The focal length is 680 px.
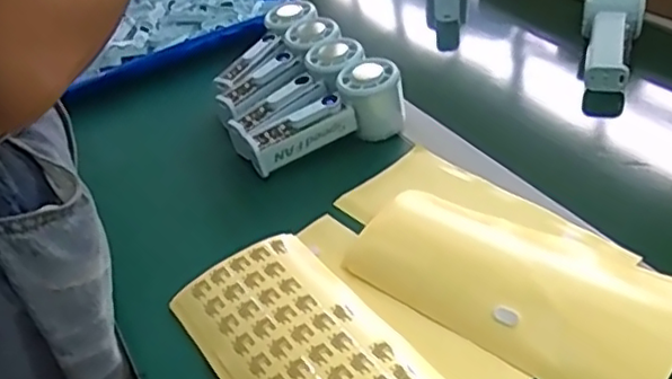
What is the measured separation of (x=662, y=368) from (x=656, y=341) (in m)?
0.019

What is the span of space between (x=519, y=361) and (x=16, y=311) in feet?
1.036

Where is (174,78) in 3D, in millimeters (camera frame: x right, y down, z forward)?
(-181, -124, 765)

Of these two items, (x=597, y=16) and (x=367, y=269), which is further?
(x=597, y=16)

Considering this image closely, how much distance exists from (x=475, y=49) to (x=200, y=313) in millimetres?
738

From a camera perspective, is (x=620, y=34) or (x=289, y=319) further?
(x=620, y=34)

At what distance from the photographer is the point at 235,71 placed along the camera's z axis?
70.4cm

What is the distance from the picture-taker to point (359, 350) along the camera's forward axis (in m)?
0.440

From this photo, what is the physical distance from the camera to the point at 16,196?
1.392 feet

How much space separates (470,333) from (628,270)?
11.9 cm

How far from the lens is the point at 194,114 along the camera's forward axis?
70.2 cm

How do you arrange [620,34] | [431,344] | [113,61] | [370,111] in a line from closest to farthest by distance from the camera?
[431,344]
[370,111]
[620,34]
[113,61]

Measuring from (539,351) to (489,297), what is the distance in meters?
0.050

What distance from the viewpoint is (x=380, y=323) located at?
46.4 centimetres

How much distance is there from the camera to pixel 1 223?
40.5 cm

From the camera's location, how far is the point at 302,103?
649mm

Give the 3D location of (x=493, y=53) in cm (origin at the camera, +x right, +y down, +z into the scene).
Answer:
(24.9, -21.5, 108.0)

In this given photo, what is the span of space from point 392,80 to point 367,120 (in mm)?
43

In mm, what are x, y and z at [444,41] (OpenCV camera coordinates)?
(136, -185, 852)

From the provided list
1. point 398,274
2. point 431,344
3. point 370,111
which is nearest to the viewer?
point 431,344

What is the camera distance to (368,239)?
1.739 feet

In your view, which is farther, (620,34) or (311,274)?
(620,34)

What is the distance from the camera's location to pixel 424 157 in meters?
0.607
